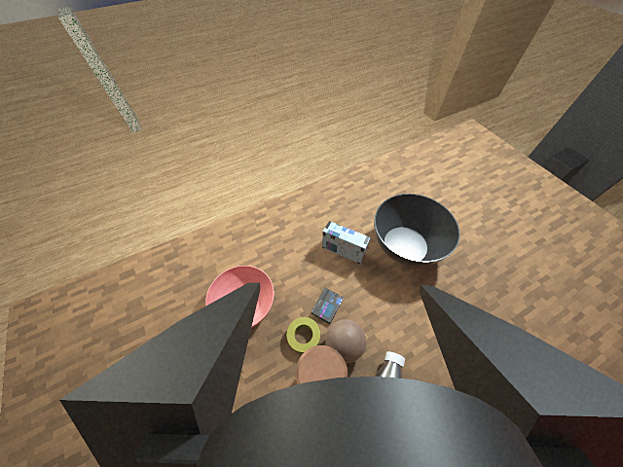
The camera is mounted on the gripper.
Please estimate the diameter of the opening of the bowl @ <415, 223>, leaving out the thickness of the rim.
153 mm.

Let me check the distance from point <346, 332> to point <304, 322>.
86 mm.

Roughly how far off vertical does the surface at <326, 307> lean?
90 degrees.

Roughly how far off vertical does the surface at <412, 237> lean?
90 degrees.

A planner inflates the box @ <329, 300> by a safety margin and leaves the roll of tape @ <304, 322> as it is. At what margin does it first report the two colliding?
12 mm.

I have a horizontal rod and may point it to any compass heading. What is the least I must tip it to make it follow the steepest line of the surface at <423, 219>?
61 degrees.

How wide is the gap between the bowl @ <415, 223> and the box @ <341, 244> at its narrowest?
11 mm.

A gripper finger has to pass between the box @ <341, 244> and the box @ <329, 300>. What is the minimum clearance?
82 mm.

